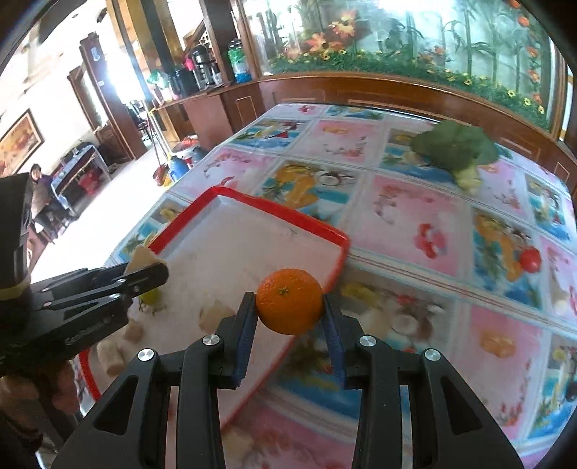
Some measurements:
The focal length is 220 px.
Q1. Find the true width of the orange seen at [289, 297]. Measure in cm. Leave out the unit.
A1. 3.4

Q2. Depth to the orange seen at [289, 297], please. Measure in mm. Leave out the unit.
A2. 104

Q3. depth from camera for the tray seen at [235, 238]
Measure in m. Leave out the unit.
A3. 0.247

